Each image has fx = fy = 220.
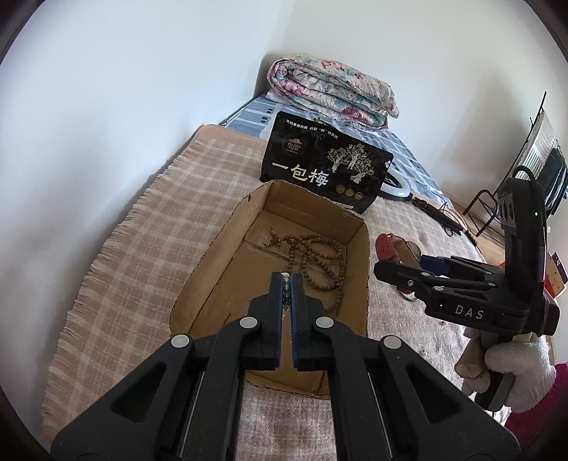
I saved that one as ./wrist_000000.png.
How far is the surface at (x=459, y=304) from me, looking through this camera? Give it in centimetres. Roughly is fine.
10 cm
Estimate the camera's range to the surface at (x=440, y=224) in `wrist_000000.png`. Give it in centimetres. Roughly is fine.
55 cm
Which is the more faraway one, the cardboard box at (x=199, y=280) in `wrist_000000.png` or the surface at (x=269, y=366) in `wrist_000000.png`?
the cardboard box at (x=199, y=280) in `wrist_000000.png`
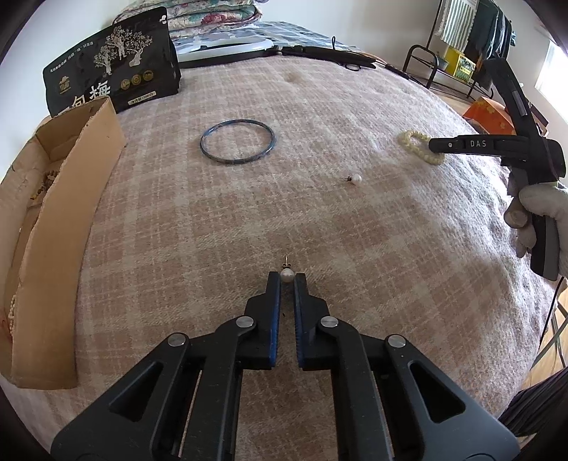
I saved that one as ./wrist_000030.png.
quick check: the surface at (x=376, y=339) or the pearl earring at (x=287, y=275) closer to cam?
the surface at (x=376, y=339)
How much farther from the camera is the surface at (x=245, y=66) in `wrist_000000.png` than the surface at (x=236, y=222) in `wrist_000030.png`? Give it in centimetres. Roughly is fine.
51 cm
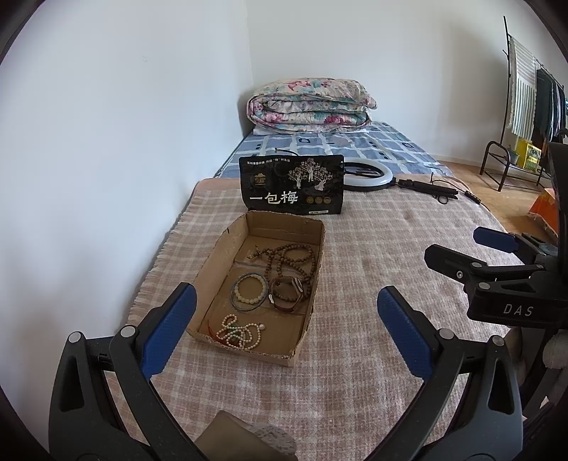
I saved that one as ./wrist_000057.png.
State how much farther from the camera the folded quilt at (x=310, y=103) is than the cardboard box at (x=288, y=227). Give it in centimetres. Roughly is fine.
65 cm
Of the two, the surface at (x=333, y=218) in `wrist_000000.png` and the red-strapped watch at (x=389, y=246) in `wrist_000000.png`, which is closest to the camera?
the red-strapped watch at (x=389, y=246) in `wrist_000000.png`
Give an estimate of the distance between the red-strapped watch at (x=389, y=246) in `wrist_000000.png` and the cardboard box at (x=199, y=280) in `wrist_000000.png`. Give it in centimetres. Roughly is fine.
18 cm
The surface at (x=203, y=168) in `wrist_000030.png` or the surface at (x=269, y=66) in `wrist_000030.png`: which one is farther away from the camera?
the surface at (x=269, y=66) in `wrist_000030.png`
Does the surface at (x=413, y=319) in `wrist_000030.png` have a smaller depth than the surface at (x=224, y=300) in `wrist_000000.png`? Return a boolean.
true
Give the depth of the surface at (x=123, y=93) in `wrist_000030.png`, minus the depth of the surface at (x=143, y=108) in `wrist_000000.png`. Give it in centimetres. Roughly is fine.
-4 cm
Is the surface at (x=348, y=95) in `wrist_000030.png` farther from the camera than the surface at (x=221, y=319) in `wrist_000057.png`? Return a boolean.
false
